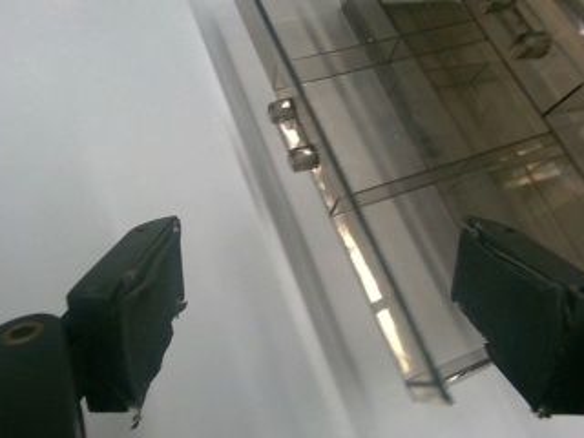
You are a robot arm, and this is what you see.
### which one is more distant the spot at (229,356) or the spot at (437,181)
The spot at (437,181)

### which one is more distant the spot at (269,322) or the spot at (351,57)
The spot at (351,57)

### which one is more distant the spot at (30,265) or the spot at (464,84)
The spot at (464,84)

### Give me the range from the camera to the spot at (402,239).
20.9 centimeters

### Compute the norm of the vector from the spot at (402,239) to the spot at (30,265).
17.4 centimeters

